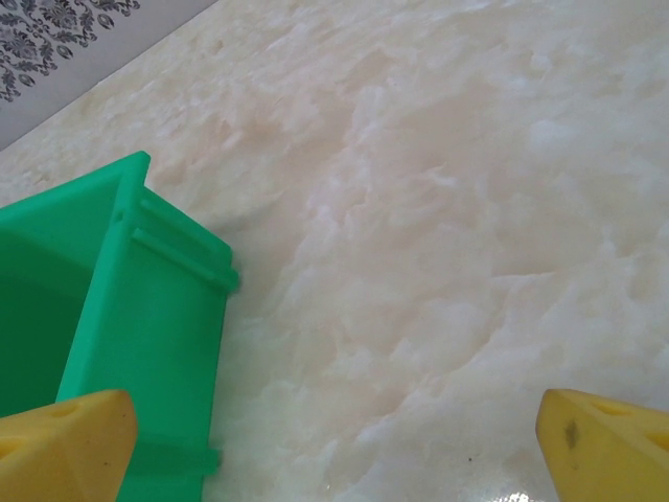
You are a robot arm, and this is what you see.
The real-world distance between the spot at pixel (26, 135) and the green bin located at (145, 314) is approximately 0.47 metres.
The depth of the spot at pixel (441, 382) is 0.16 metres.
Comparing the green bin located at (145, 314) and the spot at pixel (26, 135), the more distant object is the spot at pixel (26, 135).
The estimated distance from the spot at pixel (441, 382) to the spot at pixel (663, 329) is 0.08 metres.
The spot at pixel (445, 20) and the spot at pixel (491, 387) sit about 0.21 metres from each other.
